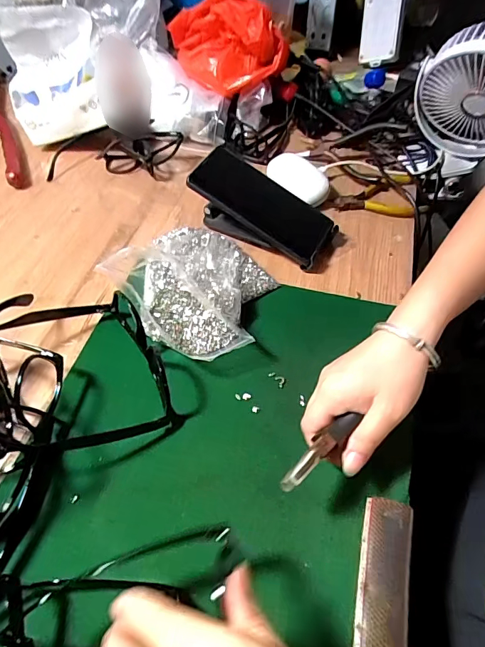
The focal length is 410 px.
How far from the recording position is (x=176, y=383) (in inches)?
15.02

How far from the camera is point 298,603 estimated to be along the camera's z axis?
11.06 inches

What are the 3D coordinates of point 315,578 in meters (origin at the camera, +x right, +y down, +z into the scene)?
(0.052, 0.181, 0.290)

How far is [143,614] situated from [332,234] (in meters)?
0.395

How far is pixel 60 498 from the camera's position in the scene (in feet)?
1.070

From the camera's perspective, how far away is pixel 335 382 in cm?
29.7

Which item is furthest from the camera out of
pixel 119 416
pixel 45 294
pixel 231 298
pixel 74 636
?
pixel 45 294

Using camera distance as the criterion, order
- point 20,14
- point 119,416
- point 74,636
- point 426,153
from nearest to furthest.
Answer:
point 74,636 → point 119,416 → point 20,14 → point 426,153

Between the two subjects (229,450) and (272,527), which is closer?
(272,527)

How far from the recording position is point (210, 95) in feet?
2.048

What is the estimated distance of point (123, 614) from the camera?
21.5 cm

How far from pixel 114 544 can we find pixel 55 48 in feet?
1.962

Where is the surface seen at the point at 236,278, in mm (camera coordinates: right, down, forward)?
(-6, -47, 432)

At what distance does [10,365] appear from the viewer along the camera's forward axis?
1.325 feet

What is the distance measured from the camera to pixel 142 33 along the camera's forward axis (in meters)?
0.632

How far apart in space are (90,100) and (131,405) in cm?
42.1

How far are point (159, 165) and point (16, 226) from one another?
0.696 feet

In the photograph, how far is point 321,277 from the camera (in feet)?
1.508

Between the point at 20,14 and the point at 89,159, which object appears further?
the point at 89,159

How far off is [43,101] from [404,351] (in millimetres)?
589

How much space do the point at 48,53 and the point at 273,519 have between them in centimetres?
62.6

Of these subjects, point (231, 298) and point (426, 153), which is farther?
point (426, 153)

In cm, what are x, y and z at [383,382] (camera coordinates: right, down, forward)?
(9.8, 4.1, 28.3)
